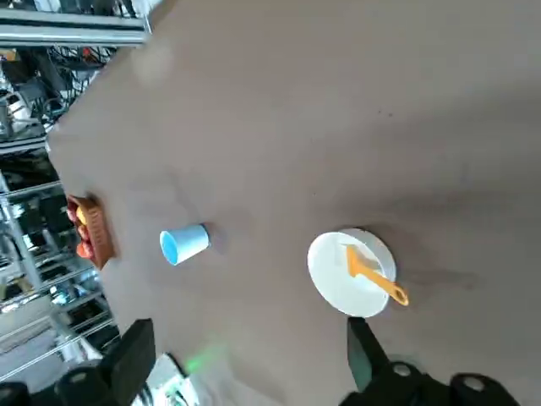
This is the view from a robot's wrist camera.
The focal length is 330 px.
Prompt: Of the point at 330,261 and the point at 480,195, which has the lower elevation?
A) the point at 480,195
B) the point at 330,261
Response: A

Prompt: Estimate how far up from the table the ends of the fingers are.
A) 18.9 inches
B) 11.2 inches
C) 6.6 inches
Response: B

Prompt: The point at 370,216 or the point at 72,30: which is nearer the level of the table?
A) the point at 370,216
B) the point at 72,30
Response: A

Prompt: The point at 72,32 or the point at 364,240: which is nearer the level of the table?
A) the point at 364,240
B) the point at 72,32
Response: A

